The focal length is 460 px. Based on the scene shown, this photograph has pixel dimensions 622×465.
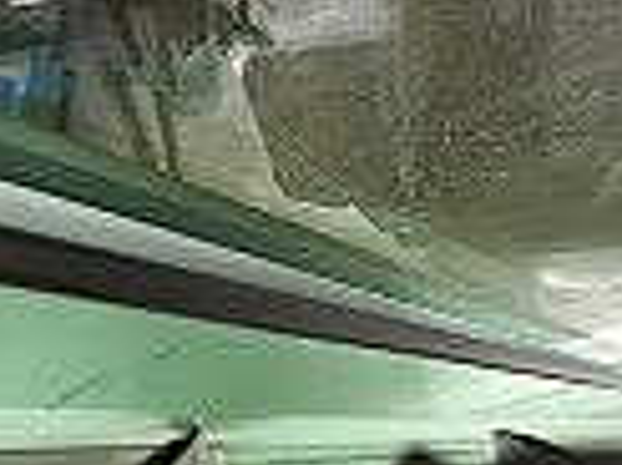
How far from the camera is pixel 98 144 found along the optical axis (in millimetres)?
128

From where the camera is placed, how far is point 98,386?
0.20m

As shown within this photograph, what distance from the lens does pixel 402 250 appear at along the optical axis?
20.4 centimetres

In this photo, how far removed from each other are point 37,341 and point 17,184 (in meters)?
0.06

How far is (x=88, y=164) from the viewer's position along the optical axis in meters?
0.12

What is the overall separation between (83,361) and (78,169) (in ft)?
0.28

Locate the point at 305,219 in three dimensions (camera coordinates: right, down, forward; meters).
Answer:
(-0.002, -0.005, 0.168)

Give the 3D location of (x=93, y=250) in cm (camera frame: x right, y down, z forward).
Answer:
(-6.8, 0.6, 13.9)

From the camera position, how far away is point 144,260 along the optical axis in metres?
0.15

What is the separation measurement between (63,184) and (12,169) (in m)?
0.01

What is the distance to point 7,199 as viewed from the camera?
0.12m

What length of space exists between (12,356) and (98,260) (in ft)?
0.19

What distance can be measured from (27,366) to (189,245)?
84mm

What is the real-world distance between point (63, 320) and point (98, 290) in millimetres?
18

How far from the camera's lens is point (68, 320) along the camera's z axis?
142 millimetres

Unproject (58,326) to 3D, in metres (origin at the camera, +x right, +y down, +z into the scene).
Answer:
(-0.082, 0.030, 0.144)

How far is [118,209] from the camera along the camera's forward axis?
5.23 inches

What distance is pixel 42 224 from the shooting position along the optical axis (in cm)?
12.7
